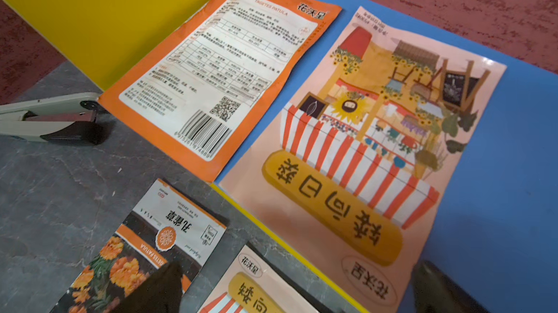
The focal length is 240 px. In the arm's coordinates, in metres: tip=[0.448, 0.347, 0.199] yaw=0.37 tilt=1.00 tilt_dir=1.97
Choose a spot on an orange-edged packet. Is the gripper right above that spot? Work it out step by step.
Orange-edged packet: at (194, 96)
Going straight down, the gripper lands at: (302, 286)
Offset right in the image ≈ -0.073 m
Offset up in the image ≈ 0.108 m
Image right, in the arm's axes = (cos(yaw), sin(yaw)) = (cos(0.37), sin(0.37)) = (0.932, 0.362)
Image up, in the arm's axes = (-sin(yaw), cos(yaw)) = (-0.362, 0.932)
Move = offset right × image right + offset up × image up = -0.073 × (0.932, 0.362) + 0.108 × (-0.362, 0.932) = (-0.107, 0.074) m
New position = tip + move = (0.448, 0.347) + (-0.107, 0.074) = (0.341, 0.421) m
Distance to move = √((-0.107)² + 0.074²) = 0.130 m
Lined up (within 0.02 m)? 0.130 ≥ 0.02, so no
